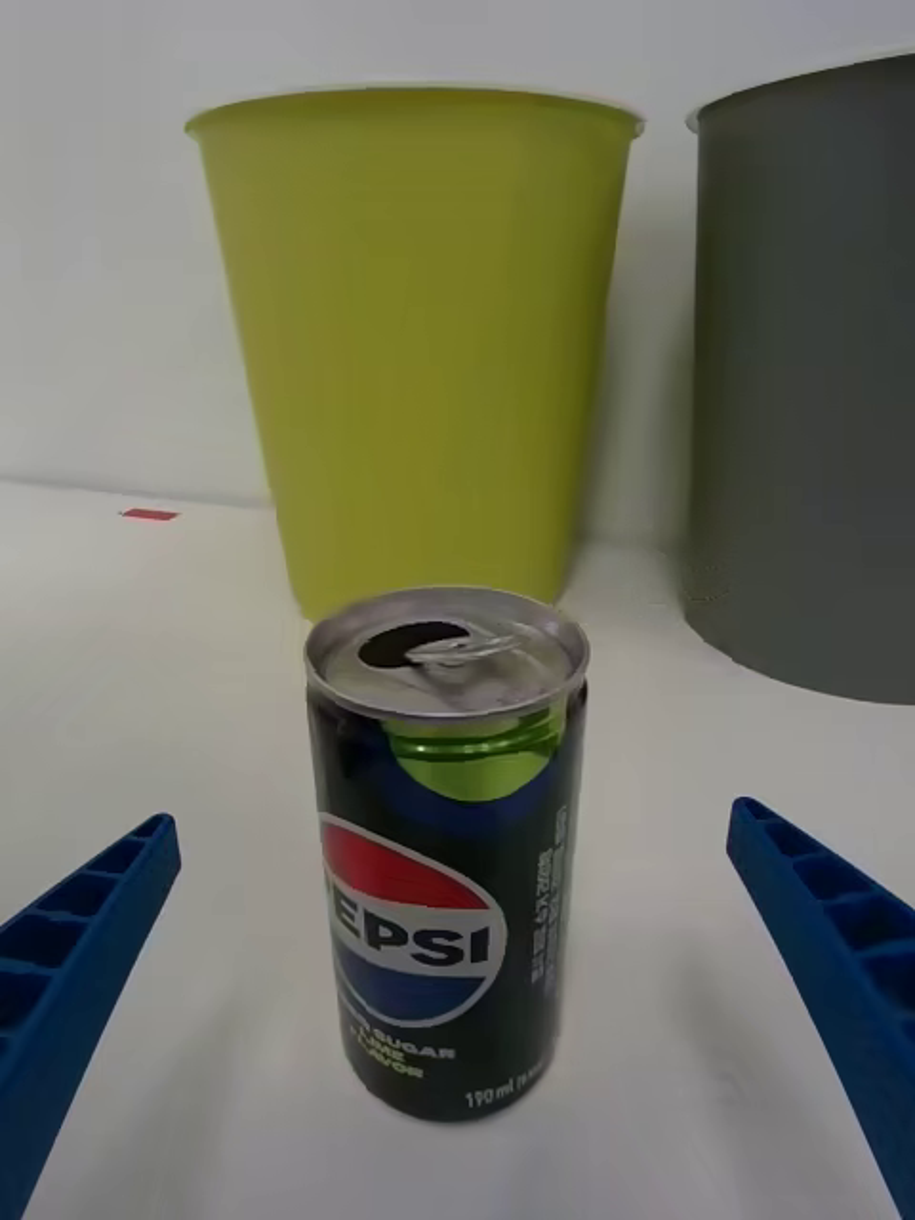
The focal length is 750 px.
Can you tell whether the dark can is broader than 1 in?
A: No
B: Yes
B

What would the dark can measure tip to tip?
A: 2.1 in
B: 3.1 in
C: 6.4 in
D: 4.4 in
D

